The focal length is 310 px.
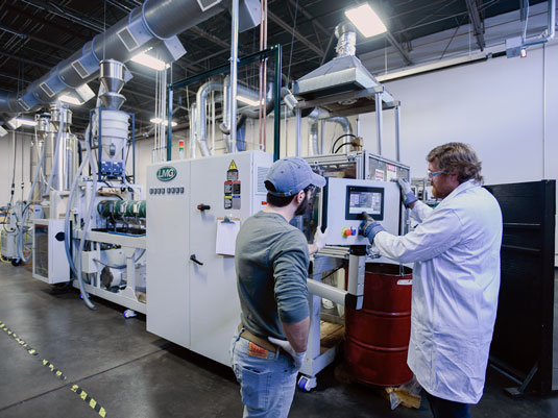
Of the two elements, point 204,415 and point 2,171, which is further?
point 2,171

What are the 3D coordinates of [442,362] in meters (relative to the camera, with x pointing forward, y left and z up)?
(1.17, -0.62, -0.58)

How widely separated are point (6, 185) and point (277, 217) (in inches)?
531

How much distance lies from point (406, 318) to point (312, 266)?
68 centimetres

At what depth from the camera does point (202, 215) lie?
2.11 metres

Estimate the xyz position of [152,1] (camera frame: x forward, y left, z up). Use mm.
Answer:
(3528, 1445, 2377)

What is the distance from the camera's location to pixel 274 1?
191 inches

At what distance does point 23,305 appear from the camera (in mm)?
3593

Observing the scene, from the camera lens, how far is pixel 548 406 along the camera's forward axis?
1879mm

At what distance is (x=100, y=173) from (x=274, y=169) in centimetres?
333

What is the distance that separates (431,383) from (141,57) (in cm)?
506

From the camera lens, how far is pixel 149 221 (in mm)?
2522

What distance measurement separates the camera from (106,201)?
3794 millimetres

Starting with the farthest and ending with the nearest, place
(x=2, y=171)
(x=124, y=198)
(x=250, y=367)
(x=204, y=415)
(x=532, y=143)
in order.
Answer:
(x=2, y=171)
(x=532, y=143)
(x=124, y=198)
(x=204, y=415)
(x=250, y=367)

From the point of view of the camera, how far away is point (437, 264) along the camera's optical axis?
3.97ft

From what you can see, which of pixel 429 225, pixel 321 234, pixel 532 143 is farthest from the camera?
pixel 532 143

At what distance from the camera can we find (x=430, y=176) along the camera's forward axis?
1.39 m

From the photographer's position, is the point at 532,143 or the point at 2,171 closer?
the point at 532,143

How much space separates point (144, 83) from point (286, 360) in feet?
28.2

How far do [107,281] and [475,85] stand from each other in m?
6.78

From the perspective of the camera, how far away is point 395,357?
1911mm

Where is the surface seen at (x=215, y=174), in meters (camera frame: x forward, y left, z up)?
(2.04, 0.42, 0.23)

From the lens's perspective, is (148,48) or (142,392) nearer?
(142,392)
